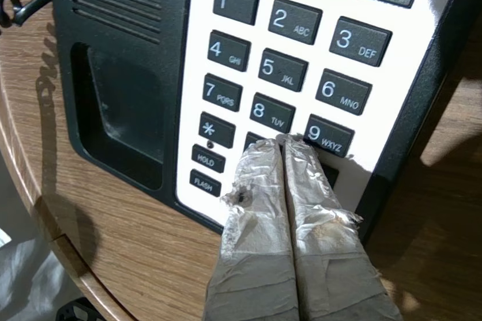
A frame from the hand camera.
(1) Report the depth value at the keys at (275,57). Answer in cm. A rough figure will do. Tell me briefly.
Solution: The estimated depth of the keys at (275,57) from the camera is 11 cm.
